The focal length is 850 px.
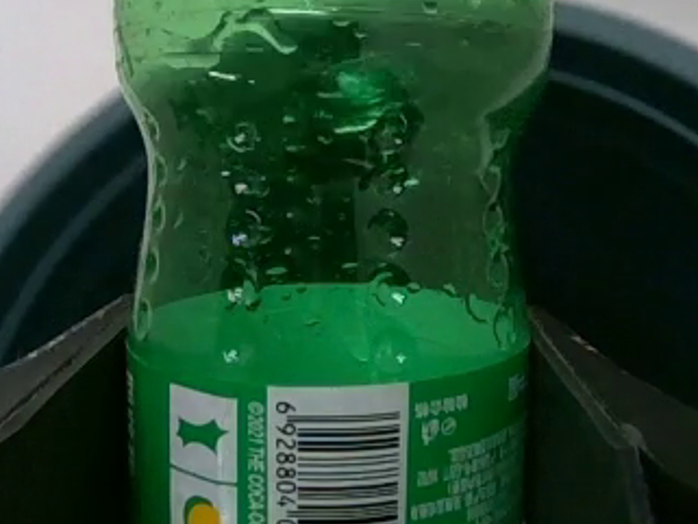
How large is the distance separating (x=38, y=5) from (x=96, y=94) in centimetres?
10.0

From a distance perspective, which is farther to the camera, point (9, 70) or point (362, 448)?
point (9, 70)

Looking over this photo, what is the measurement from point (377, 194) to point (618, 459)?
0.138 ft

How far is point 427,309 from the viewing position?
10.7 cm

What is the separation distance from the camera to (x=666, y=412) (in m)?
0.095

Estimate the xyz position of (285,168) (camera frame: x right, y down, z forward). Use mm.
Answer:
(-8, -12, 105)

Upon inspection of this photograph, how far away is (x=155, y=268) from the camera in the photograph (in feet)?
0.375

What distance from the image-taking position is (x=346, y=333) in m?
0.103

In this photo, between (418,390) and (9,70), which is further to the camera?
(9,70)

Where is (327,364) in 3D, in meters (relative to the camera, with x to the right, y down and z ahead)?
(-0.003, 0.012, 0.102)

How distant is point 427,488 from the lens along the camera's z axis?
4.14 inches

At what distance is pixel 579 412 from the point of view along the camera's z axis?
0.100 meters

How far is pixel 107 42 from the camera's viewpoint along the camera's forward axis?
55.8 centimetres

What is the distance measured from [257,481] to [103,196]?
15.4 centimetres

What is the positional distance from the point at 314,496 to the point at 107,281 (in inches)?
6.52

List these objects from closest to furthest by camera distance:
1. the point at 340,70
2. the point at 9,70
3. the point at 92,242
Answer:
the point at 340,70, the point at 92,242, the point at 9,70

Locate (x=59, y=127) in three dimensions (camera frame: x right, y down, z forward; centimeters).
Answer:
(-18.4, -8.6, 54.3)

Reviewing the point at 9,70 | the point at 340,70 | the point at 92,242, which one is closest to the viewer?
the point at 340,70

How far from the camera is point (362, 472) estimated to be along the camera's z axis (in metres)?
0.103

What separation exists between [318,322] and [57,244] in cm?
15.3

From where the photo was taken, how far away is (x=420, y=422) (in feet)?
0.341

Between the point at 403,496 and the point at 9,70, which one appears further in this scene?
the point at 9,70
